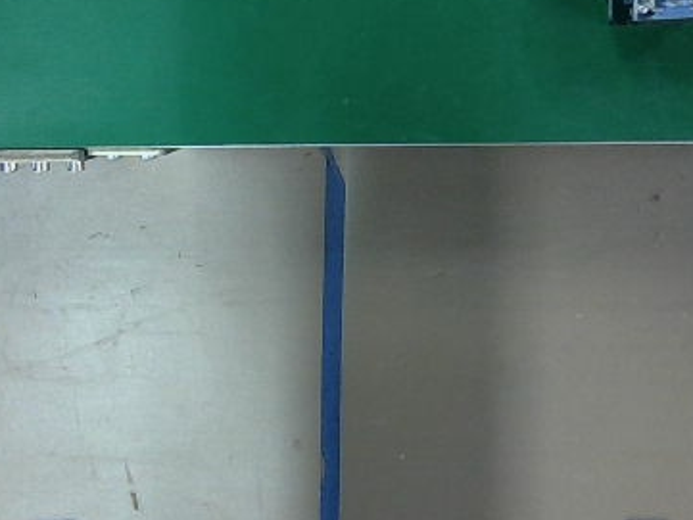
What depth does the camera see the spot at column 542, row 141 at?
About 37.6 cm.
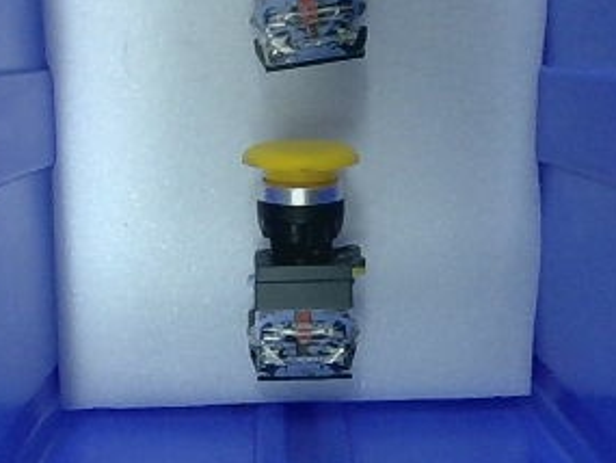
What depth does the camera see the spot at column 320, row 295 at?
About 33.0 cm.
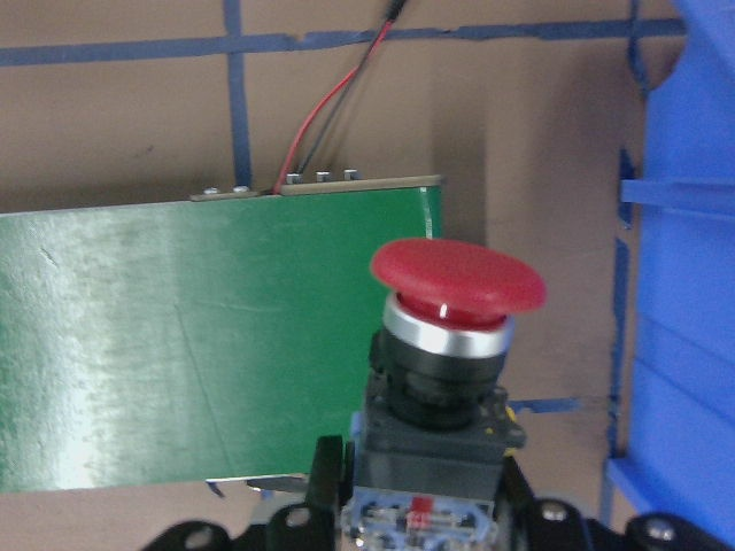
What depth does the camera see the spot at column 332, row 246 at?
About 27.2 cm.
